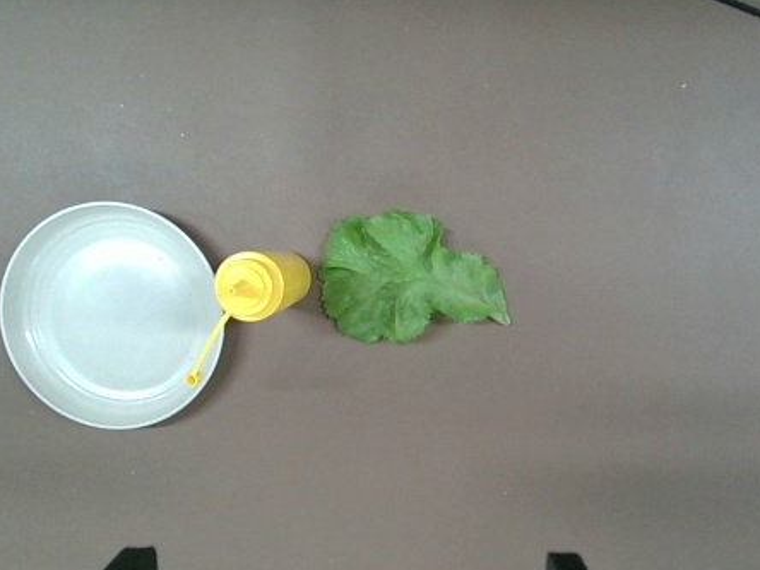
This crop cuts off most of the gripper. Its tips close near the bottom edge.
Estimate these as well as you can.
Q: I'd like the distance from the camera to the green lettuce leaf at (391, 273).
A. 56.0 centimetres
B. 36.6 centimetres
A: A
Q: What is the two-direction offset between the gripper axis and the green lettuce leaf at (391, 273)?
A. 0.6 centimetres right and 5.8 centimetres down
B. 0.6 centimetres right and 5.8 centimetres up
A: B
